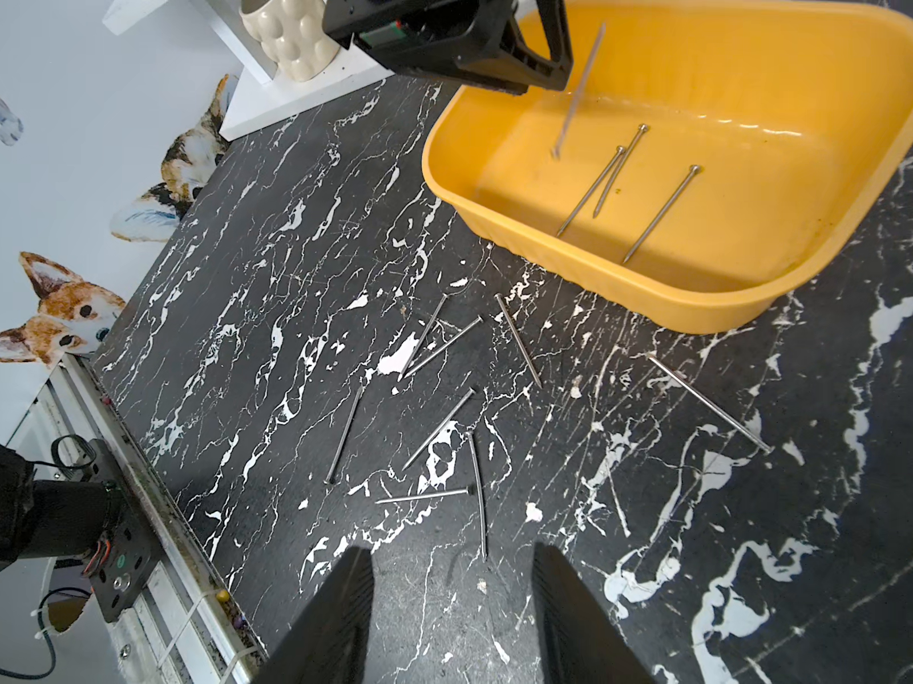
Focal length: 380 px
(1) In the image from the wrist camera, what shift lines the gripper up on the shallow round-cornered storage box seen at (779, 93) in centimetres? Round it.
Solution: 19 centimetres to the right / 11 centimetres up
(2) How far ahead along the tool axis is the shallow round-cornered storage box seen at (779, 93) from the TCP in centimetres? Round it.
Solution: approximately 20 centimetres
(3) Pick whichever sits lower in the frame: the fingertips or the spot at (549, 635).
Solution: the spot at (549, 635)
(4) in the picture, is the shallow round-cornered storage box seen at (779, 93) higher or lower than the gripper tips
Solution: higher
